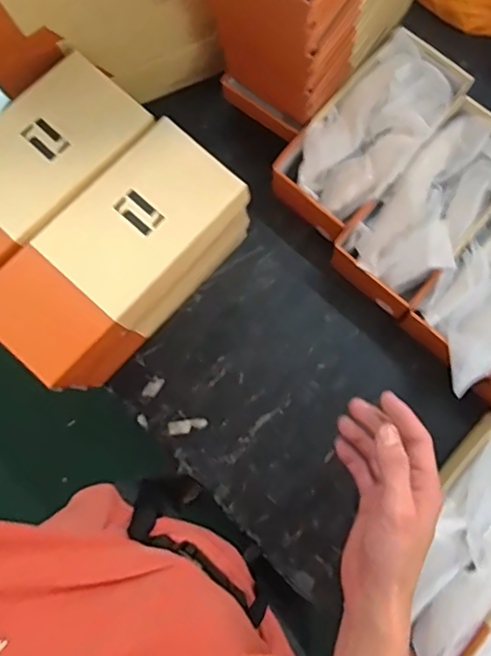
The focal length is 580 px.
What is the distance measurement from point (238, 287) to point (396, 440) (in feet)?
1.312

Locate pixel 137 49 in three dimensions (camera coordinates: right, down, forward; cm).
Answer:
(-13.3, -35.2, 71.3)

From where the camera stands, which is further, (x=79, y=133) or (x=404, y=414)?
(x=79, y=133)

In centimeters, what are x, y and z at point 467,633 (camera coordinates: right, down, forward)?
(23.3, 31.3, 61.2)

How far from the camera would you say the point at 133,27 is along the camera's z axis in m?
0.674

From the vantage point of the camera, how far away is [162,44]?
72.3 cm

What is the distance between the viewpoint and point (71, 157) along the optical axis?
2.046 ft

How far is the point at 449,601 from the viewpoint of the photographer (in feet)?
2.059

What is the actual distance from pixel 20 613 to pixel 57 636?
24 millimetres

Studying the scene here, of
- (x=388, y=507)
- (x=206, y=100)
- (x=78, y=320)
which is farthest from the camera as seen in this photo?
(x=206, y=100)

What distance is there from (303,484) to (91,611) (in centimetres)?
41.1

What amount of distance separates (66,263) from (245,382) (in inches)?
11.03

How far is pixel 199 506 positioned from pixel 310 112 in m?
1.021

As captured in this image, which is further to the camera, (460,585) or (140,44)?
(140,44)

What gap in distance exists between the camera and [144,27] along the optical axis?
68.1 centimetres

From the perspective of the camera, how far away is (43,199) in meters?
0.616

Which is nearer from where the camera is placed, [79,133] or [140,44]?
[79,133]

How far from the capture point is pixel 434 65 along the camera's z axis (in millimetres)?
717

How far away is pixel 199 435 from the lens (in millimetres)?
771

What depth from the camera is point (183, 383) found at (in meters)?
0.781

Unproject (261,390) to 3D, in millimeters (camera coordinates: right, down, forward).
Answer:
(25, 77, 769)

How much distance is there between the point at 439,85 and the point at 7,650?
0.720m

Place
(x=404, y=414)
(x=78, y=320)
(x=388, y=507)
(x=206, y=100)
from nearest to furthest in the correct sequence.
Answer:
(x=388, y=507) → (x=404, y=414) → (x=78, y=320) → (x=206, y=100)
